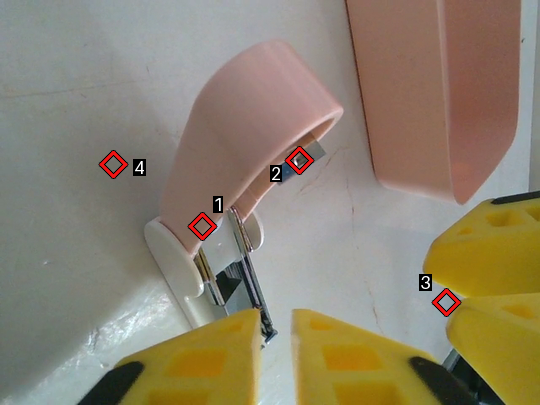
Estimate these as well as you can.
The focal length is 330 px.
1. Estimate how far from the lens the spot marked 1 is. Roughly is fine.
approx. 0.07 meters
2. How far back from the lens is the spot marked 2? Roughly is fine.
approx. 0.06 meters
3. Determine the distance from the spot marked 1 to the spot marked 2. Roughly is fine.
approx. 0.03 meters
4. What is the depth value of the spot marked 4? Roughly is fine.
approx. 0.10 meters
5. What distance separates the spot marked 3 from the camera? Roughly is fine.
approx. 0.30 meters
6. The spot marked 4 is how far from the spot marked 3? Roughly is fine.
approx. 0.30 meters
